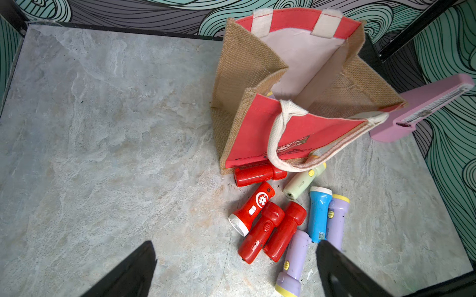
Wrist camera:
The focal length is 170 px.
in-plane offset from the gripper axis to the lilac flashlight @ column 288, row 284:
Right by 10.2 centimetres, then down by 26.4 centimetres
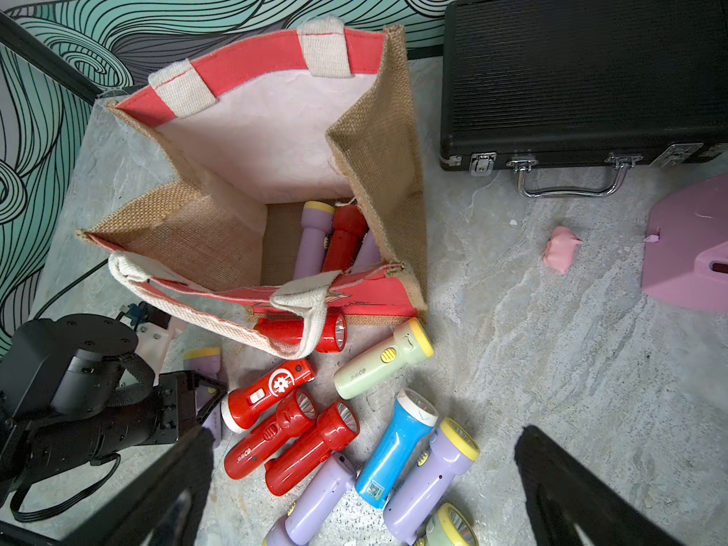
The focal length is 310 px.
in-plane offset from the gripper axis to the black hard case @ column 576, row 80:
Right by 24.8 centimetres, then up by 11.2 centimetres
